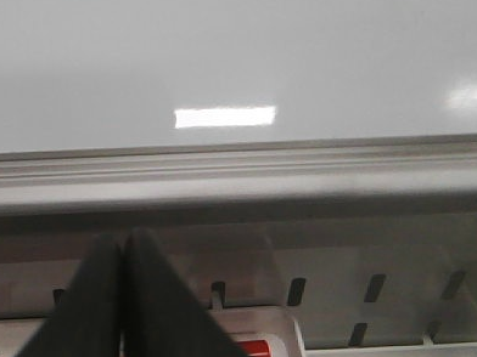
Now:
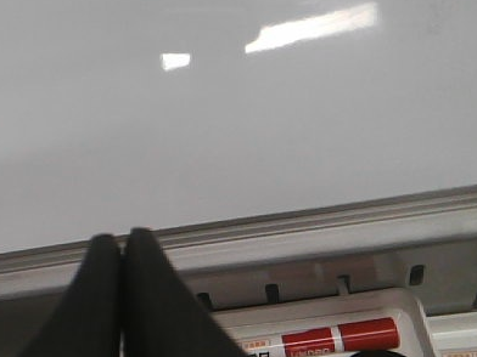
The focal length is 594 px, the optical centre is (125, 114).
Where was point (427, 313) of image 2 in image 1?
[304, 343]
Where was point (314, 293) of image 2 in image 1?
hidden
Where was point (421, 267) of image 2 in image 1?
[302, 282]
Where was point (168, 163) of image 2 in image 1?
[37, 71]
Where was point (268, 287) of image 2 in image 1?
hidden
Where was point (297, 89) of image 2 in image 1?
[196, 4]
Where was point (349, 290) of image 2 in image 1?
[223, 304]
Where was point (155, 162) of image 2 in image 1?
[21, 68]
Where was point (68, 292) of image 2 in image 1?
on the gripper
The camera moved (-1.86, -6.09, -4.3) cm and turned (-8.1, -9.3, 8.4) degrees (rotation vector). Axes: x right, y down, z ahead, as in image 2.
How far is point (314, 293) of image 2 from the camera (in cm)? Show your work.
In image 1: hidden, so can't triangulate
Estimated depth: about 36.5 cm
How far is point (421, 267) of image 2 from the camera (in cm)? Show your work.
In image 1: (302, 282)
Lens distortion: small
Without the rotation = (302, 282) rotated by (8.1, 9.3, -8.4) degrees = (425, 167)
Disparity in y = 167 - 267 = -100 px
Pixels from centre = 167 - 114 = 53 px
Depth = (focal length * move down - pixels from centre * move ahead) / disparity = (594 * (-6.09) - 53 * (-4.3)) / (-100) = (-3617.46 - (-227.9)) / (-100) = -3389.56 / (-100) = 33.9 cm
